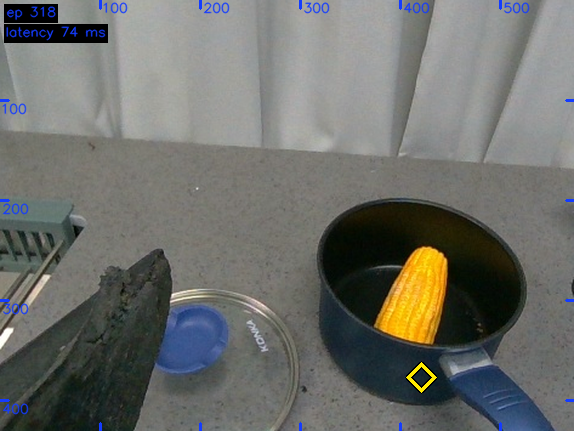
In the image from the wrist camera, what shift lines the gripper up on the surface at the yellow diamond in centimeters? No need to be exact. right 6 centimetres, down 24 centimetres
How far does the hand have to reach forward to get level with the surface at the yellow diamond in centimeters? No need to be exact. 16 centimetres
